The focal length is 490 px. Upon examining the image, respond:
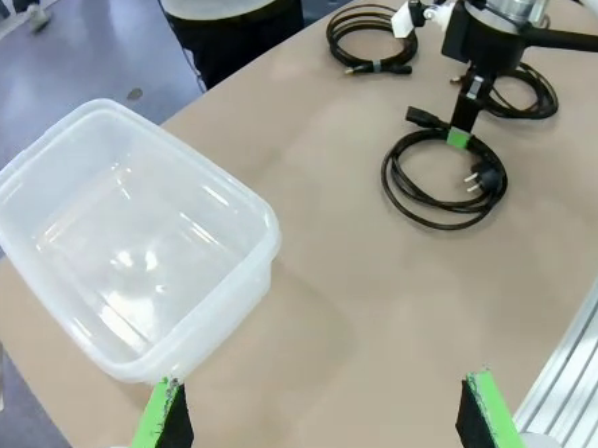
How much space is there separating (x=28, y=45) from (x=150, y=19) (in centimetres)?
84.5

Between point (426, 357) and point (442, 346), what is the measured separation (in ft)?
0.070

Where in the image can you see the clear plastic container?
(257, 233)

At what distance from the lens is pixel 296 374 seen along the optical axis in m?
0.470

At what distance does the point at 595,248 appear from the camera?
530mm

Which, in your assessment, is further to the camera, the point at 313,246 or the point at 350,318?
the point at 313,246

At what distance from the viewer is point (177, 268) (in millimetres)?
545

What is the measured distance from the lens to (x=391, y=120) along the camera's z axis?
0.668m

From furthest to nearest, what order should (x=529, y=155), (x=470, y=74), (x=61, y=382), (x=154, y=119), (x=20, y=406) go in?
(x=154, y=119) > (x=20, y=406) > (x=529, y=155) > (x=470, y=74) > (x=61, y=382)

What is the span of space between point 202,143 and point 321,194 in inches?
7.49

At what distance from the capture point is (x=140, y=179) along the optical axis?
2.026 ft

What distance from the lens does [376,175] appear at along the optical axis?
611mm

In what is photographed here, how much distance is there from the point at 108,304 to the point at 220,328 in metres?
0.156

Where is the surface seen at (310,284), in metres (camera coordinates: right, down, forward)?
(0.012, 0.066, 0.528)

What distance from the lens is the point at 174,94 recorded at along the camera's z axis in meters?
2.136

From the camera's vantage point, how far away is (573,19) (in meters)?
0.836

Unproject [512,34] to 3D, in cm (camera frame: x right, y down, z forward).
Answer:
(22.2, -20.6, 45.7)

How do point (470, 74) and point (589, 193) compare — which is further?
point (589, 193)
